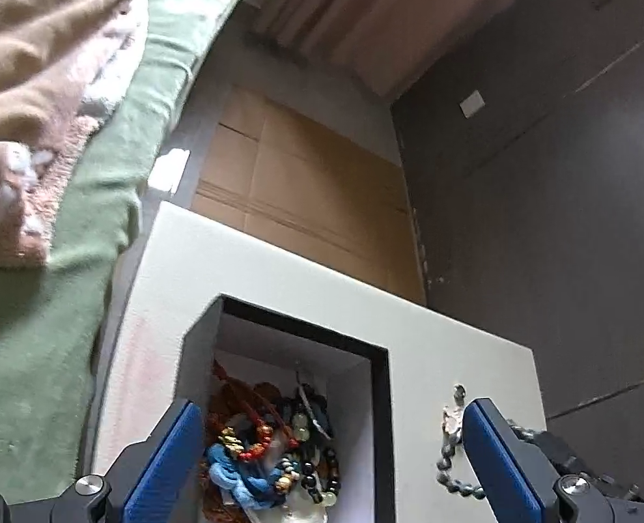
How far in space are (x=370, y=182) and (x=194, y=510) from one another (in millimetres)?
1203

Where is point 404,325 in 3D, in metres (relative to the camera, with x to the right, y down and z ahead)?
(0.069, 0.054, 0.329)

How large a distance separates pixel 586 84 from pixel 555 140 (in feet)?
0.65

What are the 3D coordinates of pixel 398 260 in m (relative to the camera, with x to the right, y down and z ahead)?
(0.219, -0.003, 1.133)

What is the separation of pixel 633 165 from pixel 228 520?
954 mm

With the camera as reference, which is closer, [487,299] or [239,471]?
[239,471]

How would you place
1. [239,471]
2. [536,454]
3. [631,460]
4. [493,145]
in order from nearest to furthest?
[536,454], [239,471], [631,460], [493,145]

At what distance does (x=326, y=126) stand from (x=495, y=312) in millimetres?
794

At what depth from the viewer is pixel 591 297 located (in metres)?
0.69

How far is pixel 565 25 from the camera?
0.92 meters

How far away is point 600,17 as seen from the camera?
31.76 inches

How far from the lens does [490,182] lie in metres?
1.04

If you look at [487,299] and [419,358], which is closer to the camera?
[419,358]

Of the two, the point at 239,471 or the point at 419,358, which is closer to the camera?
the point at 239,471

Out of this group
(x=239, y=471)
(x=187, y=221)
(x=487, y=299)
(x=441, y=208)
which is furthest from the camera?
(x=441, y=208)

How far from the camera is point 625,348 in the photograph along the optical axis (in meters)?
0.59

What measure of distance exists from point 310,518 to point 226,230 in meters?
0.19

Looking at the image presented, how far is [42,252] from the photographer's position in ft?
0.59

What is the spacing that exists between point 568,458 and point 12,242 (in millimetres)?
316

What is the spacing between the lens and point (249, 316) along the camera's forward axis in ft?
0.62

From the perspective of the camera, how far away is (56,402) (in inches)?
6.34

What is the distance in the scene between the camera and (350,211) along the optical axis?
1119 mm

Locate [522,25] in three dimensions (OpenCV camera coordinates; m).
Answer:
(0.677, -0.830, 1.083)
